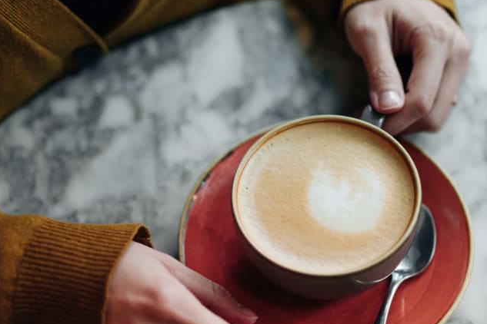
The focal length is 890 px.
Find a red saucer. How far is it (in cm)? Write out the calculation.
Position in the image: (345, 315)
Edges: (181, 256), (460, 295)
Size in the image = sqrt((460 - 181)^2 + (295 - 256)^2) = 282 px
True size ≈ 15.2 cm
Depth = focal length * true size / size in the image = 890 * 15.2 / 282 = 48.0 cm
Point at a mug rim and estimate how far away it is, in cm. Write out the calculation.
Position in the image: (346, 120)
Edges: (235, 170), (418, 213)
Size in the image = sqrt((418 - 235)^2 + (213 - 170)^2) = 188 px
True size ≈ 10.2 cm
Depth = focal length * true size / size in the image = 890 * 10.2 / 188 = 48.3 cm
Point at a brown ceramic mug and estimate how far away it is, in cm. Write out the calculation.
Position in the image: (327, 205)
Edges: (245, 251), (410, 157)
Size in the image = sqrt((410 - 245)^2 + (251 - 157)^2) = 190 px
True size ≈ 10.0 cm
Depth = focal length * true size / size in the image = 890 * 10.0 / 190 = 46.8 cm
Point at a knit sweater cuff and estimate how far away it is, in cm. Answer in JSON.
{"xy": [69, 286], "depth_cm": 46.0}
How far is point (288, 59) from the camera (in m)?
0.597
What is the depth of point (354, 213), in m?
0.463
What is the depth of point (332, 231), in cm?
46.0
